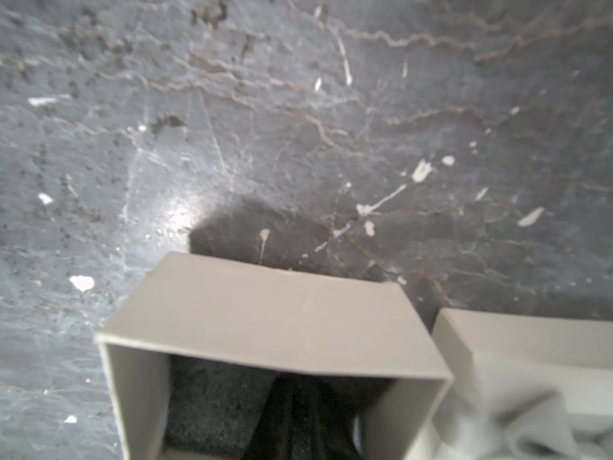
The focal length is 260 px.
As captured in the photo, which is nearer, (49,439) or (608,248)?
(608,248)

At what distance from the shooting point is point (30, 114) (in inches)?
2.65

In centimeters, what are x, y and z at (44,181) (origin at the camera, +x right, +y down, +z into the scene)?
(-7.6, -1.3, 7.4)

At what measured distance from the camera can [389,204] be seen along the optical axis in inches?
2.99

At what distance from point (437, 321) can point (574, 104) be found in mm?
68

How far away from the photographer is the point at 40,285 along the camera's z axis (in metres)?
0.087

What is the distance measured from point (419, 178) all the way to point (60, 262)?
116 mm

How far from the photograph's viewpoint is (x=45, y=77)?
2.52 inches

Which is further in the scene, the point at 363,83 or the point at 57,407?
the point at 57,407

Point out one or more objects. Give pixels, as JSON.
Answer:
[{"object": "box", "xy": [267, 319]}]

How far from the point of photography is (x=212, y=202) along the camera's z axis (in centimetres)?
7.6

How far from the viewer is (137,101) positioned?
6.6cm

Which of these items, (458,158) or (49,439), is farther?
(49,439)

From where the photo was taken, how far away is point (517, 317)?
0.287 feet

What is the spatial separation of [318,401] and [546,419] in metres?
0.063

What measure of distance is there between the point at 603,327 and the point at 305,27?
0.128m

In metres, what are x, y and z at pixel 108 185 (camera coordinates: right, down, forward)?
(-0.058, -0.012, 0.074)

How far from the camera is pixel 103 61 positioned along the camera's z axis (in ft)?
0.206
